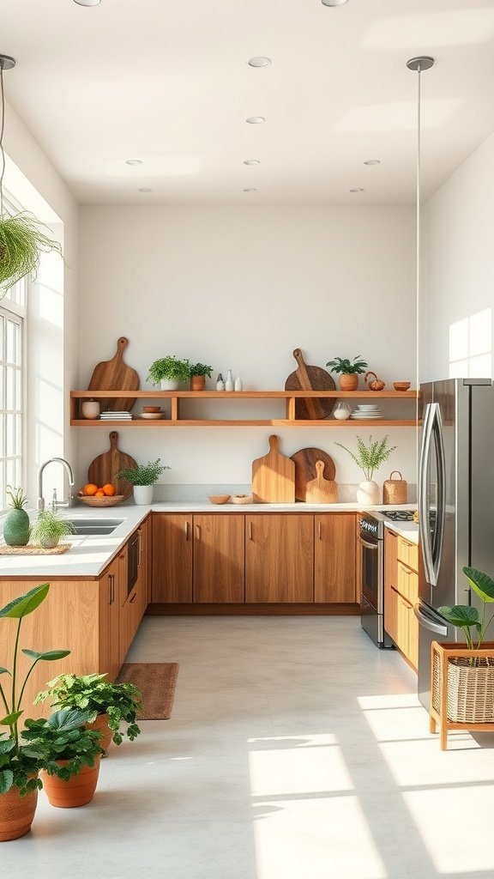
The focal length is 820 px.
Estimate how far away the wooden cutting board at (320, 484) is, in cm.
652.0
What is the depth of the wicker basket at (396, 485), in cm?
643.0
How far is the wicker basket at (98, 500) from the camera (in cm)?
613.7
